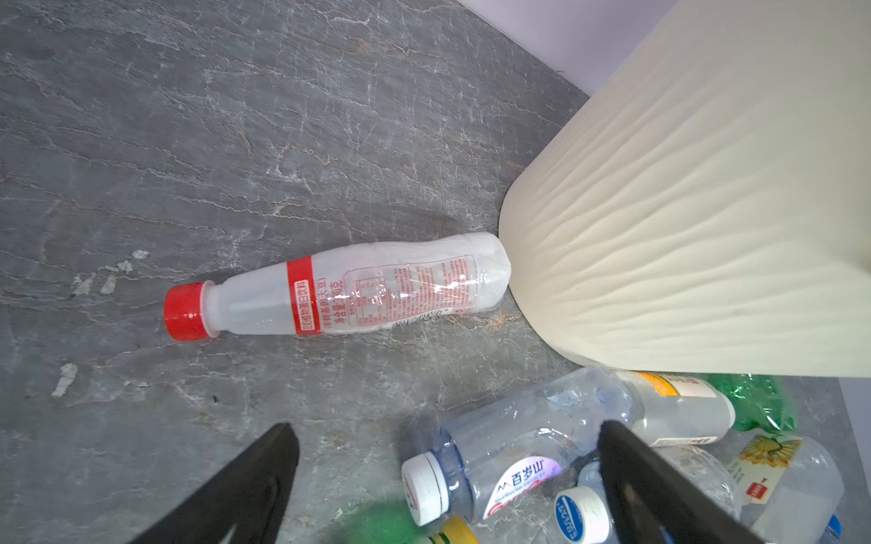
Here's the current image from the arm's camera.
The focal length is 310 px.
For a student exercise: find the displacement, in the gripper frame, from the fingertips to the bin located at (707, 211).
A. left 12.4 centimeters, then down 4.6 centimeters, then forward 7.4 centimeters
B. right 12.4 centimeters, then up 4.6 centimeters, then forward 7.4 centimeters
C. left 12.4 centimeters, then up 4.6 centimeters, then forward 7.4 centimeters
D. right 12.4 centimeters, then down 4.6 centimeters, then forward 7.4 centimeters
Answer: B
